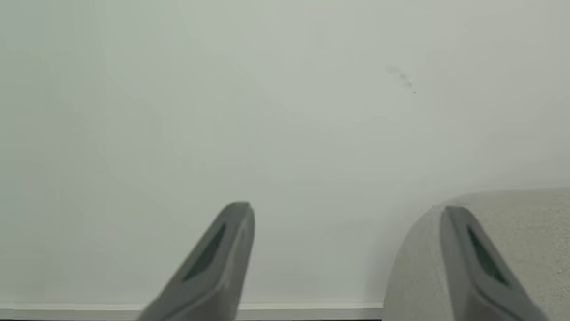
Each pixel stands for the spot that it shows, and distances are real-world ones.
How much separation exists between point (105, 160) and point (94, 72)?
0.121m

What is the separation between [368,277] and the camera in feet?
2.331

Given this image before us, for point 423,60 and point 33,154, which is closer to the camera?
point 423,60

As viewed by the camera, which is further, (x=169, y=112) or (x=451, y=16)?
(x=169, y=112)

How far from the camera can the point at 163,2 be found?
1.941 ft

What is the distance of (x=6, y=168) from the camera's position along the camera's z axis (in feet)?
2.310

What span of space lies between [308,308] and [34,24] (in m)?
0.537

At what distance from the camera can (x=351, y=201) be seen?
2.174 feet

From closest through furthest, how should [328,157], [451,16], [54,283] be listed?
[451,16], [328,157], [54,283]

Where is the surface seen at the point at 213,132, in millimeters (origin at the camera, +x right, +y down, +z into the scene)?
(-94, -36, 648)

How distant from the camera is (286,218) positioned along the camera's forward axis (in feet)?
2.246

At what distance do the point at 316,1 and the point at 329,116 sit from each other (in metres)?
0.142

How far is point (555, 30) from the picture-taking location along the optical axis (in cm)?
54.0

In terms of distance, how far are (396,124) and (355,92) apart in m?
0.069

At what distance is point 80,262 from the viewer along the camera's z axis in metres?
0.754

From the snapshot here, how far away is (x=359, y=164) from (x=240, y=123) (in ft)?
0.552

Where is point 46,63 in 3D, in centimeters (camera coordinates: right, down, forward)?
(-29.6, -12.1, 63.8)

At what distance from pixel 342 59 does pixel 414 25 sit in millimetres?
97

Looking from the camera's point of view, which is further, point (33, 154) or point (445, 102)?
point (33, 154)

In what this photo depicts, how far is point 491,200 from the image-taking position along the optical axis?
46.2 centimetres

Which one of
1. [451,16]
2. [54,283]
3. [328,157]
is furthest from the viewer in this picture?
[54,283]

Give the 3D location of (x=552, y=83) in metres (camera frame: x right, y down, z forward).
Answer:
(0.339, -0.100, 0.564)

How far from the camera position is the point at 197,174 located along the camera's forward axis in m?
0.674
